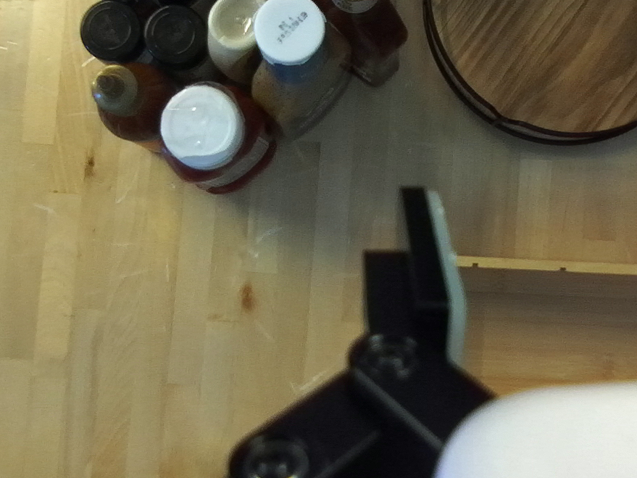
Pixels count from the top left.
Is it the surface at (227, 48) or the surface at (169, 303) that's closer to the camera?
The surface at (227, 48)
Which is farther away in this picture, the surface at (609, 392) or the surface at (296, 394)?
The surface at (296, 394)
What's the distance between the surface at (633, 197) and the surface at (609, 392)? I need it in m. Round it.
0.59 m
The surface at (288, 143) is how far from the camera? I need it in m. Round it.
0.64 m
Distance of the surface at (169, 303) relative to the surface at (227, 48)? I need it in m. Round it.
0.24 m
